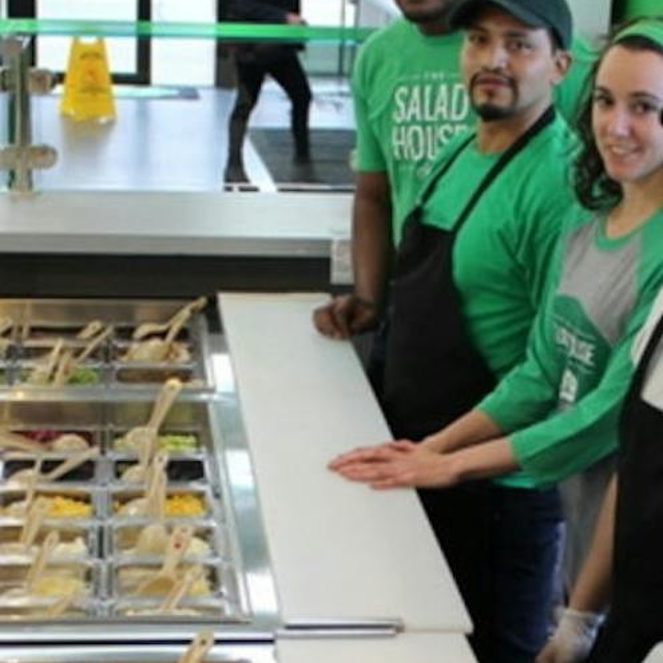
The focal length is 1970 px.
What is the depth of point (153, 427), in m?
3.857
